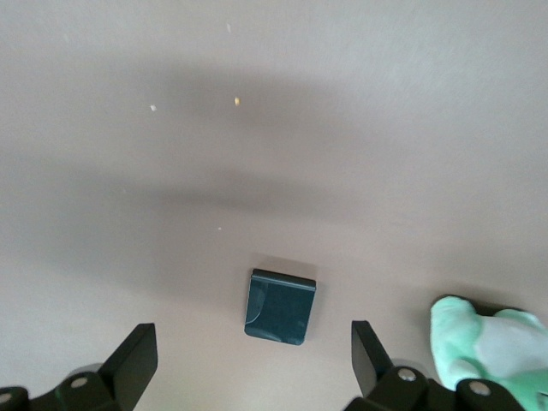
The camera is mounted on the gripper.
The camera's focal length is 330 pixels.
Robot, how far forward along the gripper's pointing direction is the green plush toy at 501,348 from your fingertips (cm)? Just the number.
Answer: 10.1
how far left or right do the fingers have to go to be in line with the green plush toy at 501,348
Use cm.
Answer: 20.0 right
